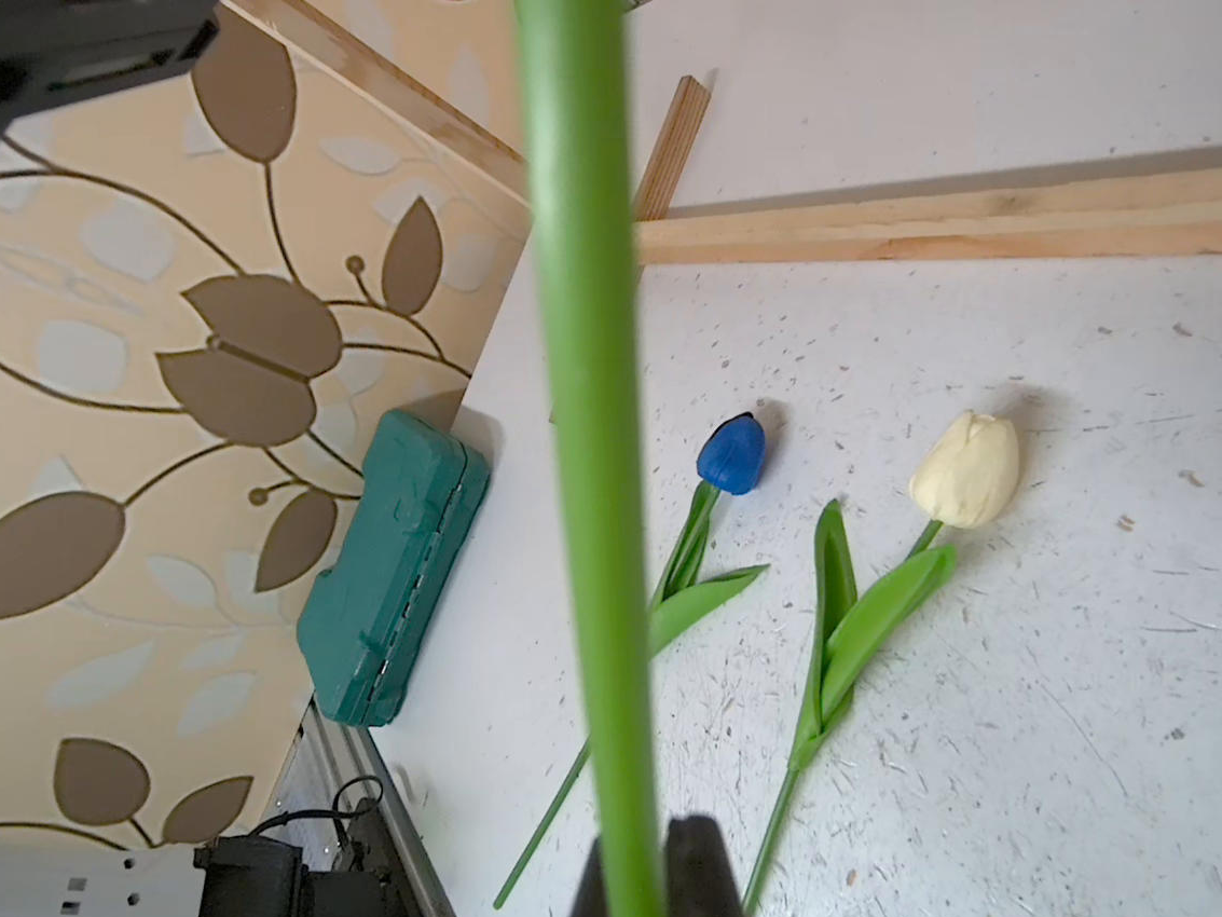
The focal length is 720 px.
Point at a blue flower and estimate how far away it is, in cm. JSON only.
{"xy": [730, 459], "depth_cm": 37.6}
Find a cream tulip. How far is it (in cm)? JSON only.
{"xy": [961, 486], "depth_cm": 27.5}
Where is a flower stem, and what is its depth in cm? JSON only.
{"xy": [544, 818], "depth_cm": 44.1}
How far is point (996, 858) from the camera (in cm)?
25.5
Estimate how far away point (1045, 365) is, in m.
0.295
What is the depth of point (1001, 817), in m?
0.257
